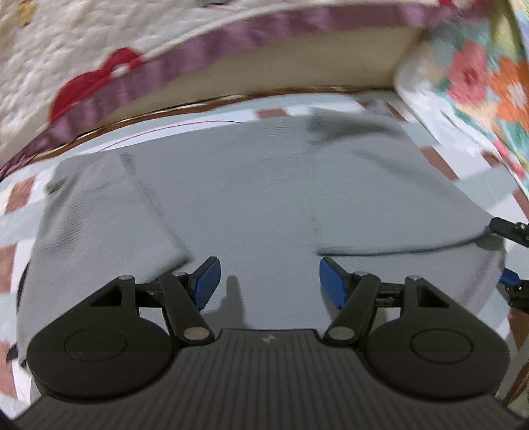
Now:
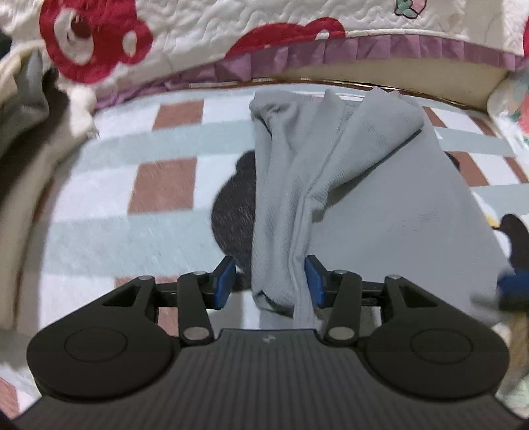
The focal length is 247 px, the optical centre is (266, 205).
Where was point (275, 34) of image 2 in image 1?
[76, 90]
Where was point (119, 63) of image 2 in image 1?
out of view
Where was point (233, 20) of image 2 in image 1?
[42, 90]
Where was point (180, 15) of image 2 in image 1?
[7, 101]
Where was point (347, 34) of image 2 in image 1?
[144, 58]
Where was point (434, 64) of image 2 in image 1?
[286, 48]
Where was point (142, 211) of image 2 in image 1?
out of view
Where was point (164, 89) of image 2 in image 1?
[19, 165]
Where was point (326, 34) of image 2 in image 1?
[121, 68]
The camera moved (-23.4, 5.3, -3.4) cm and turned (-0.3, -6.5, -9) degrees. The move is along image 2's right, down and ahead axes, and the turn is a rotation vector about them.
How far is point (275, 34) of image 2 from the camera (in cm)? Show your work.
In image 1: (76, 90)
Lens distortion: too large to triangulate
Depth ≈ 31.5 cm
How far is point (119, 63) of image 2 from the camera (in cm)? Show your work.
In image 1: out of view, so can't triangulate
Depth ≈ 30.6 cm
